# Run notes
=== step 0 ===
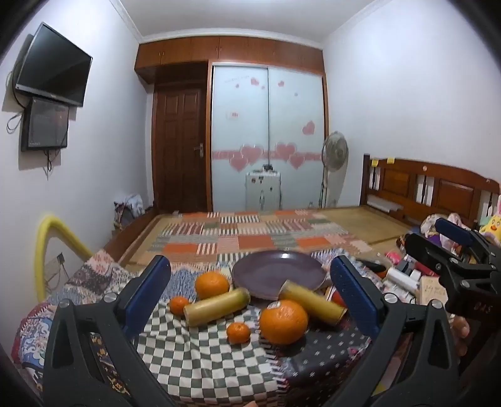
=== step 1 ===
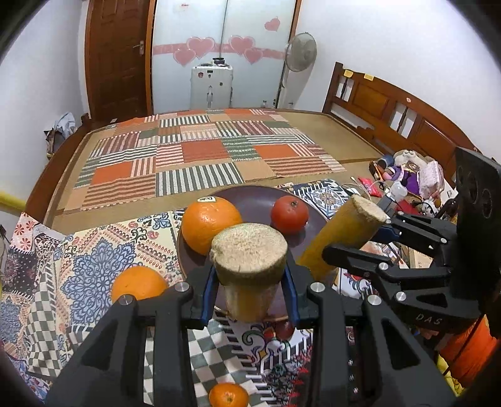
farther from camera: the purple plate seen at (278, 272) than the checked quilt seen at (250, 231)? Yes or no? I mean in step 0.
No

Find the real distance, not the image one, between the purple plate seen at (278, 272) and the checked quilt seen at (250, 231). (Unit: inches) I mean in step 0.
28.7 in

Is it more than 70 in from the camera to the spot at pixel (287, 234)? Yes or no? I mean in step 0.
No

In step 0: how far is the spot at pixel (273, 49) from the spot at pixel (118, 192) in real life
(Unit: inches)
102.2 in

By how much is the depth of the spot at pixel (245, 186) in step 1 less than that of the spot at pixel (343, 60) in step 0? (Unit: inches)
53.8 in

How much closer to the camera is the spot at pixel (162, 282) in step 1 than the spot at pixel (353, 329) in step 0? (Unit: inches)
2.5 in

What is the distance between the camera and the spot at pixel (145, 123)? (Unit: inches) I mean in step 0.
96.3 in

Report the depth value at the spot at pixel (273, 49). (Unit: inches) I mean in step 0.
76.2 in

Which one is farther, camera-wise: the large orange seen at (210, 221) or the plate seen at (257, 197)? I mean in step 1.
The plate

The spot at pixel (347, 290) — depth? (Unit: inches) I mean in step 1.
8.0 in

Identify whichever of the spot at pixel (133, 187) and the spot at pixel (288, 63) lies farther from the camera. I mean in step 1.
The spot at pixel (288, 63)

